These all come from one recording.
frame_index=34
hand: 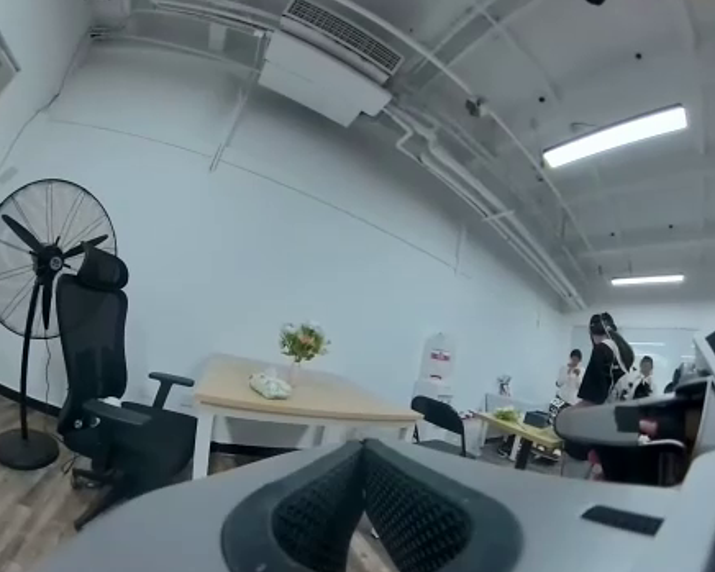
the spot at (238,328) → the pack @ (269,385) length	0.94 metres
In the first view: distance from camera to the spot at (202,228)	1.58 metres
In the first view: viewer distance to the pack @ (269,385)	0.83 metres
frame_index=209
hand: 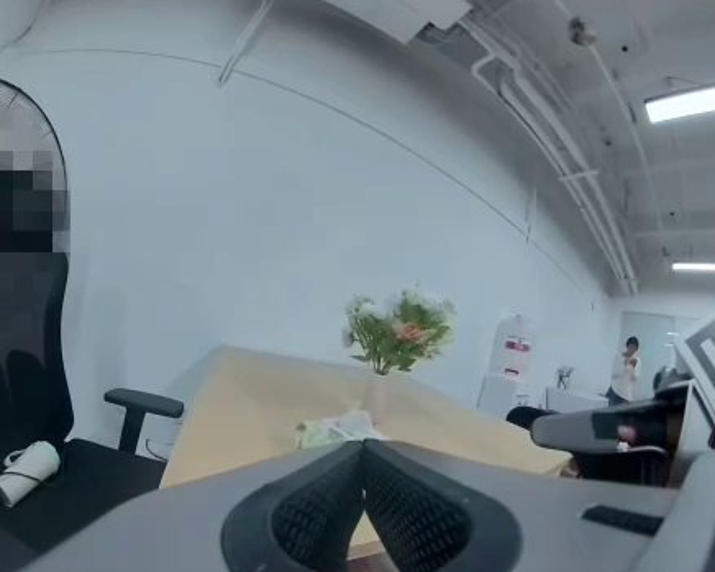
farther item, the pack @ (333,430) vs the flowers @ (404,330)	The flowers
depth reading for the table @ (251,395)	0.53 metres
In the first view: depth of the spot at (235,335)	1.60 metres
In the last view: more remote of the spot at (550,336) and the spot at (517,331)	The spot at (550,336)
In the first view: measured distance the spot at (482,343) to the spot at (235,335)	2.81 metres
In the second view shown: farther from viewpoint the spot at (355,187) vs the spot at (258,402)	The spot at (355,187)
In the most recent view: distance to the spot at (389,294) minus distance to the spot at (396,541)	1.30 metres
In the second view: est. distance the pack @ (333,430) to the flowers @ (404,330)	0.27 metres
